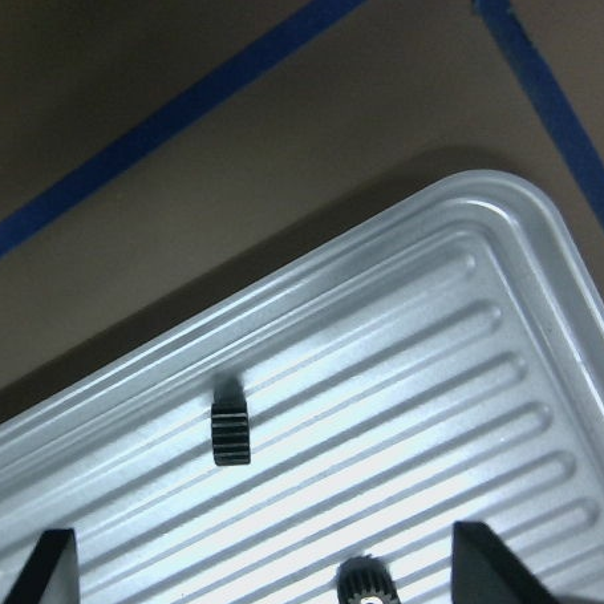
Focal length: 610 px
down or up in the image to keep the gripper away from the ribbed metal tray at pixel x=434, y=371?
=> down
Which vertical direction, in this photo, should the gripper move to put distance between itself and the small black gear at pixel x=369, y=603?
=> up
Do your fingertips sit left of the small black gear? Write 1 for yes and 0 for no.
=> 1
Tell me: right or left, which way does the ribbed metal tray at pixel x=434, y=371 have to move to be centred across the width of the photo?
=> left
